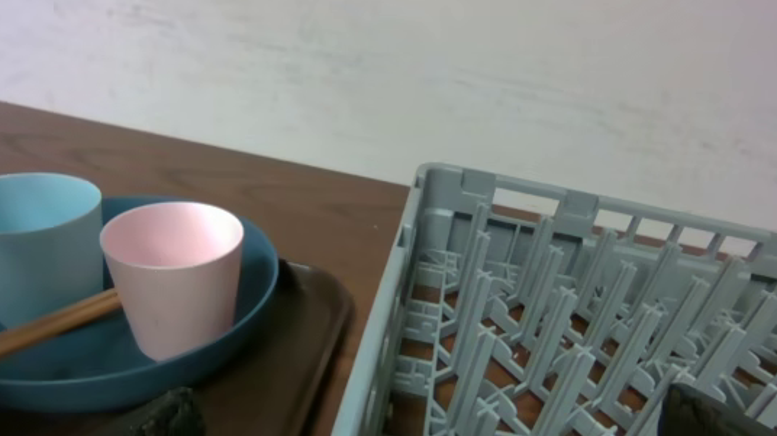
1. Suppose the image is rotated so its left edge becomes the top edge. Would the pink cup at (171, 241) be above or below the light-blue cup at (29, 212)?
below
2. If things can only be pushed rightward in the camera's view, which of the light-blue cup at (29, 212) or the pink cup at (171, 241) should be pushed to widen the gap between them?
the pink cup
